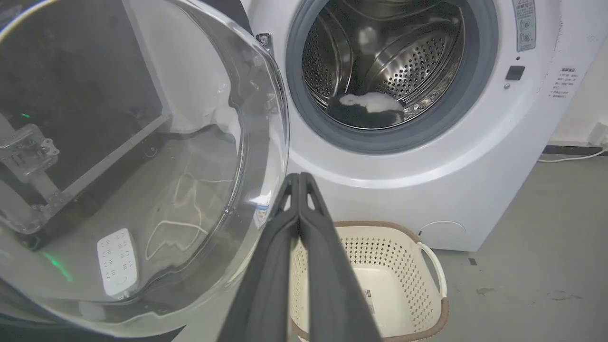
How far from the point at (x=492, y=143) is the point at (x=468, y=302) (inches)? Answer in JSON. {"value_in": 15.2}
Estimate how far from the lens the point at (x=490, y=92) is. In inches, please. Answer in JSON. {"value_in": 15.1}
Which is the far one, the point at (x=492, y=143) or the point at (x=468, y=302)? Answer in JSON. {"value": "point at (x=468, y=302)"}
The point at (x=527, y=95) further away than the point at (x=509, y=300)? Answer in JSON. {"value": false}
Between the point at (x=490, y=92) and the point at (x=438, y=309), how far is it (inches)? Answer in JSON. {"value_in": 15.2}
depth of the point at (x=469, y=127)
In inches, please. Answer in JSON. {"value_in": 16.7}
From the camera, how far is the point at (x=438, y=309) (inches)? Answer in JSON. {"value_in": 15.7}
